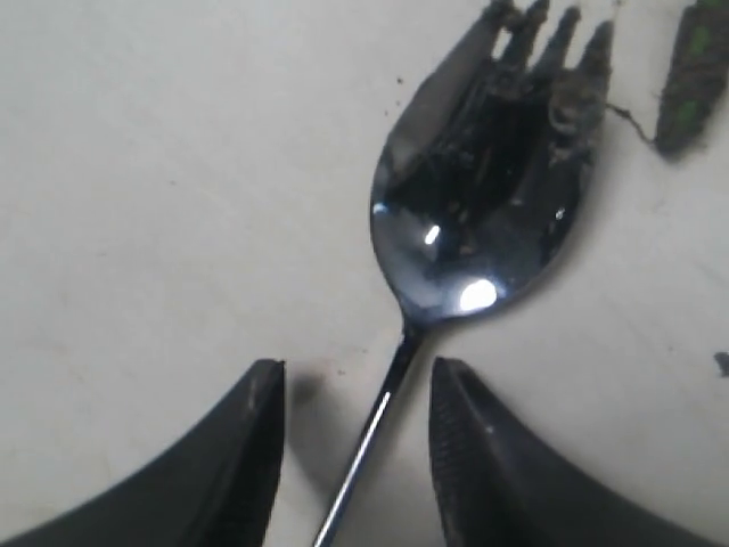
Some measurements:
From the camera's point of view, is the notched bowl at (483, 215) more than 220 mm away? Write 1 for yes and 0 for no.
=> 0
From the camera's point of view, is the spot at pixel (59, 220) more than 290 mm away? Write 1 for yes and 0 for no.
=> 0
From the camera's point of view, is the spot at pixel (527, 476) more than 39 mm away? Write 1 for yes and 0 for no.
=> 1
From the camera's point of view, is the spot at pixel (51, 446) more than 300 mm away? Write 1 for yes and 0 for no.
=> 0
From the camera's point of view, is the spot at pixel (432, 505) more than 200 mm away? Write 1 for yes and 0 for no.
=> 0
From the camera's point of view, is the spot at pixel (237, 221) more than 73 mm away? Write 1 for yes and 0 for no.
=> 1
